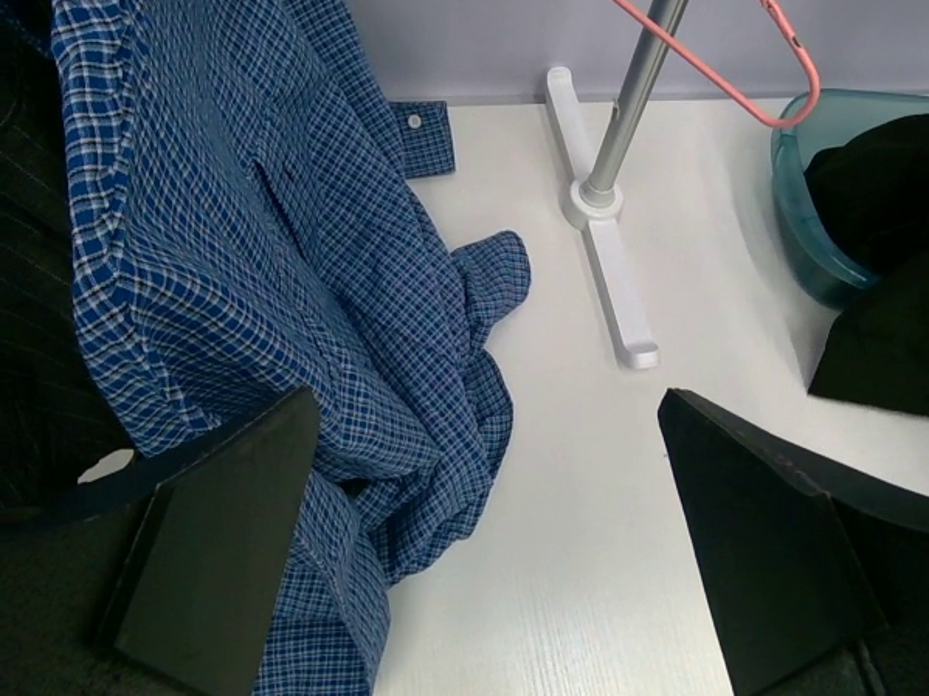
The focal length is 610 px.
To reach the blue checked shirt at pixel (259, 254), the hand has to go left.
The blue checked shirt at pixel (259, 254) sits 27 cm from the camera.
